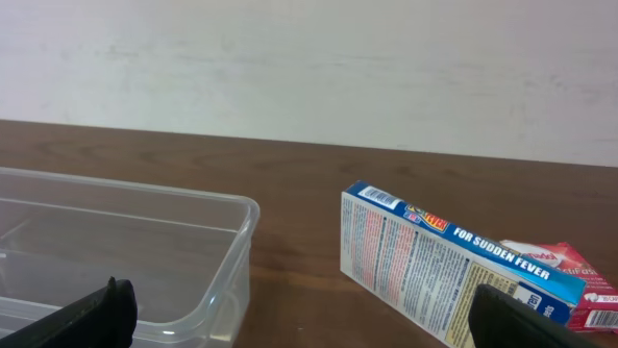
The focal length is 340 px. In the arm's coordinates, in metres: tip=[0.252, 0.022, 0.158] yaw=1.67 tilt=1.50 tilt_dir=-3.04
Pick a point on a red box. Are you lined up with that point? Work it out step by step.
Red box: at (602, 313)
Going straight down, the gripper lands: below the image
Offset right in the image ≈ 0.243 m
Offset up in the image ≈ 0.128 m
Image right, in the arm's axes = (cos(yaw), sin(yaw)) = (cos(1.67), sin(1.67)) = (-0.099, 0.995)
Image up, in the arm's axes = (-sin(yaw), cos(yaw)) = (-0.995, -0.099)
Move = offset right × image right + offset up × image up = 0.243 × (-0.099, 0.995) + 0.128 × (-0.995, -0.099) = (-0.151, 0.229) m
Target = tip + move = (0.252, 0.022) + (-0.151, 0.229) = (0.101, 0.251) m
Length of the move = √((-0.151)² + 0.229²) = 0.274 m
Lined up (within 0.02 m)? 0.274 ≥ 0.02, so no
